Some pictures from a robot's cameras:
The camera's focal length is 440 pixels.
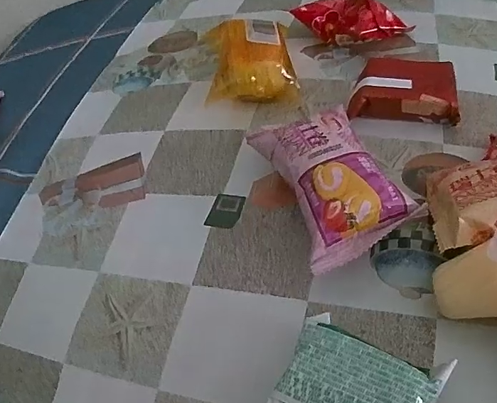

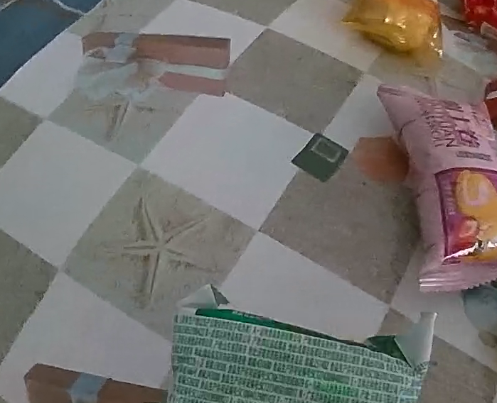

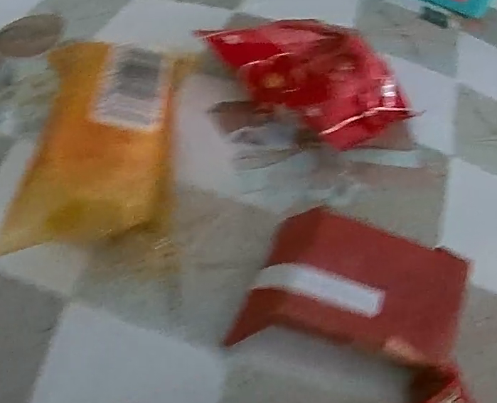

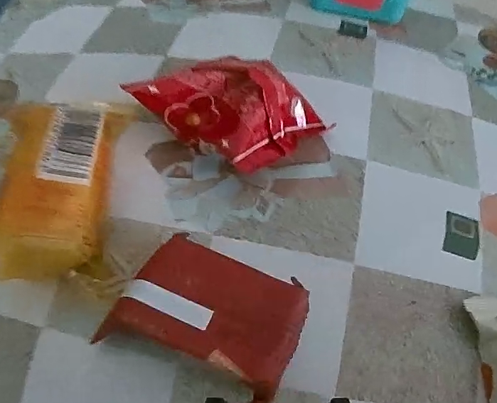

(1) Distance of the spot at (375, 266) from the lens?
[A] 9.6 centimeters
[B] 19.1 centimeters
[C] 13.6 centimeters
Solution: B
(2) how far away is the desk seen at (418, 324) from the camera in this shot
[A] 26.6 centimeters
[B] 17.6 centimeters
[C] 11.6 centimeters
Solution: B
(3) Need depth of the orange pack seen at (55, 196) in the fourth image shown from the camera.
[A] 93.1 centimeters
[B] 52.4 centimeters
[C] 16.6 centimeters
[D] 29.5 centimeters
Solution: C
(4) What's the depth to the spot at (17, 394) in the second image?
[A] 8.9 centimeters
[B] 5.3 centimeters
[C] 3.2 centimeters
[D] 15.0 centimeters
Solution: D
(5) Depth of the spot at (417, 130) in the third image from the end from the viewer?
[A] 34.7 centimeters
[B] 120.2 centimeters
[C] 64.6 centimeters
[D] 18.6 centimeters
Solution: D
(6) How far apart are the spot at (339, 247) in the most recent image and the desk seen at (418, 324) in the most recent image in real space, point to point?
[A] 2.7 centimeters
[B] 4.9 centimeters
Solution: B
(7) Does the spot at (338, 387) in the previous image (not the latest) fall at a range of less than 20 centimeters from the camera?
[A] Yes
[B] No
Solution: A
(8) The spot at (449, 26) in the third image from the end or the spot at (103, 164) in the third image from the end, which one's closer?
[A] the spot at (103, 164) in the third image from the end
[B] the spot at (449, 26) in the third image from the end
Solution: A
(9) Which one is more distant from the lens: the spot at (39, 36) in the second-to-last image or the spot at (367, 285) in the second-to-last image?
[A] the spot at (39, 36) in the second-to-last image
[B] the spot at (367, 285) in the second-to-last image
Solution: A
